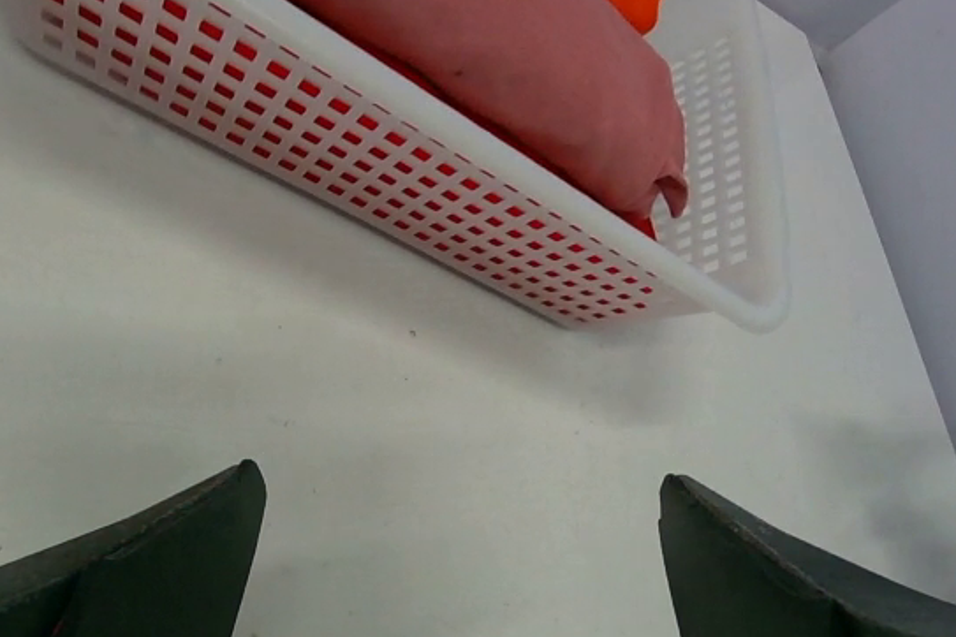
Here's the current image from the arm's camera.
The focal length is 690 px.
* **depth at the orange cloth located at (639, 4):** 333 millimeters
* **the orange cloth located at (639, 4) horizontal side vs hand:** right
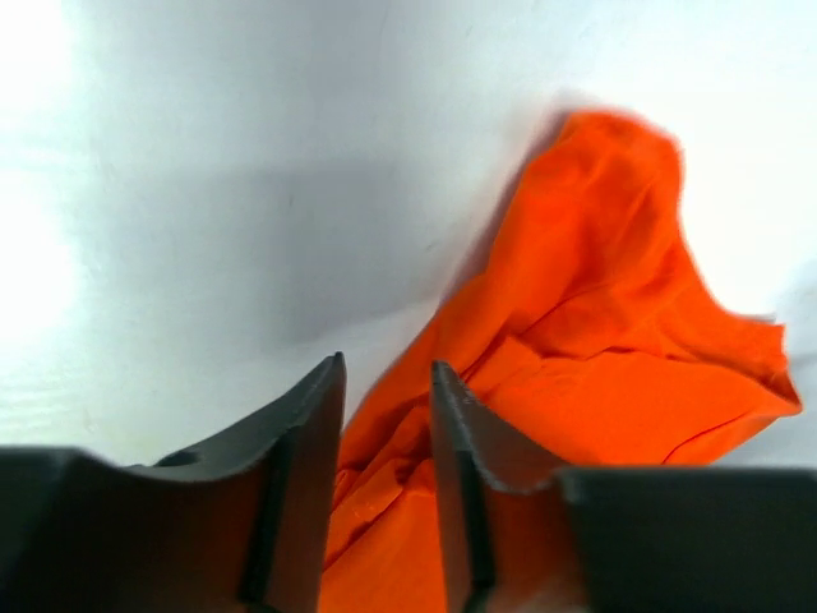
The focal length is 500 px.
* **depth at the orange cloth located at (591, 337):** 190 millimeters
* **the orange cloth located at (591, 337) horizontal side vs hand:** right
